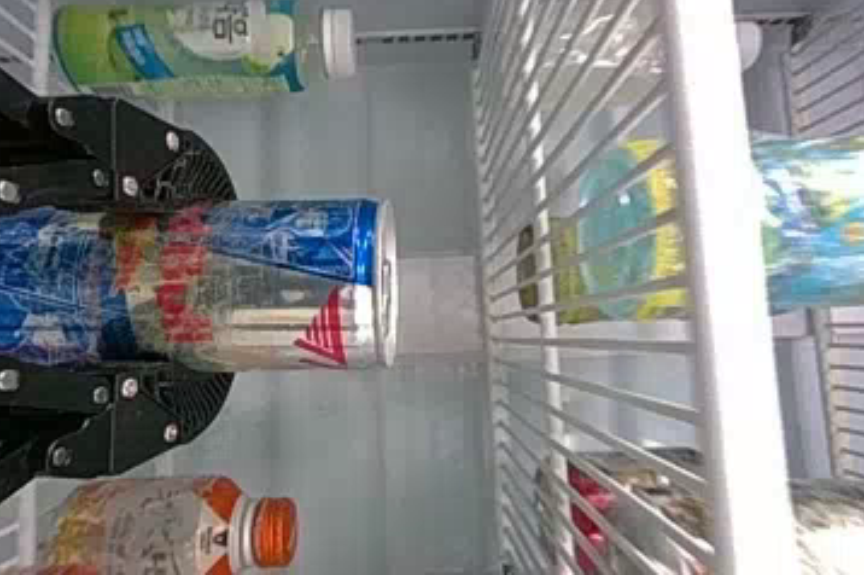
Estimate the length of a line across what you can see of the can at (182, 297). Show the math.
Real size ≈ 4.4 cm
Endpoints: (182, 211), (182, 361)
Size in pixels = 361 - 211 = 150 px
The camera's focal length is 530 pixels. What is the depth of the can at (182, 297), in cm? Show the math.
Depth = focal length * real size / size in pixels = 530 * 4.4 / 150 = 15.5 cm
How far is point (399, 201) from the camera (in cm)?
46.2
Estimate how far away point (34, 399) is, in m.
0.102
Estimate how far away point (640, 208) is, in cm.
16.9
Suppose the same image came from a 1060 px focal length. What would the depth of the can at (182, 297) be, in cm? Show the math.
Depth = focal length * real size / size in pixels = 1060 * 4.4 / 150 = 31.1 cm
